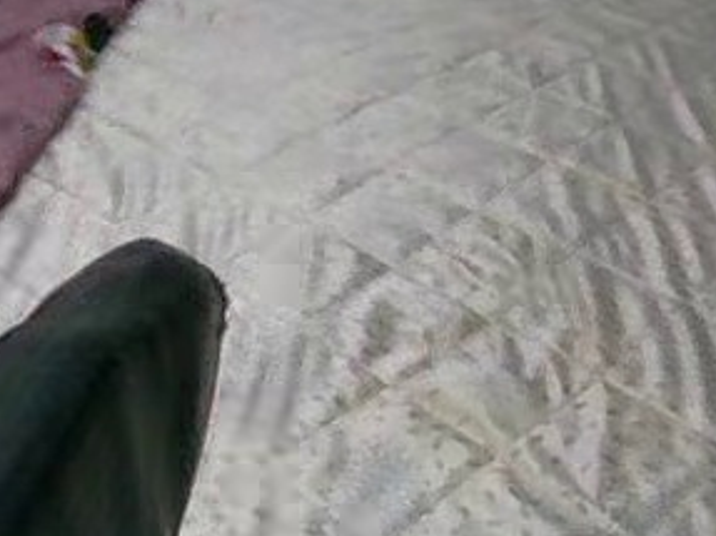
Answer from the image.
[request] please estimate depth for the spot at (210, 385)
Measure in cm. Round it.
[reply] 10 centimeters
[request] is the spot at (243, 210) closer than 48 centimeters to the camera
Yes or no?
[reply] no
[request] Please estimate how far the spot at (425, 395) lies from the spot at (258, 382). Measure in cm. Round it.
[reply] 11 centimeters
[request] Which of the spot at (425, 395) and the spot at (667, 26) is at the front, depth-wise?
[reply] the spot at (425, 395)
[request] Let me know the depth of the spot at (697, 150). Measure in cm. Round it.
[reply] 85 centimeters
[request] What's the range from the camera to the spot at (590, 223) in cm? Round it.
[reply] 78 centimeters
[request] Please determine how far apart the spot at (667, 26) and the spot at (590, 223) are. Measure in cm. Round it.
[reply] 38 centimeters
[request] Give me the range from the camera to the spot at (258, 382). Measure in cm. Round it.
[reply] 67 centimeters
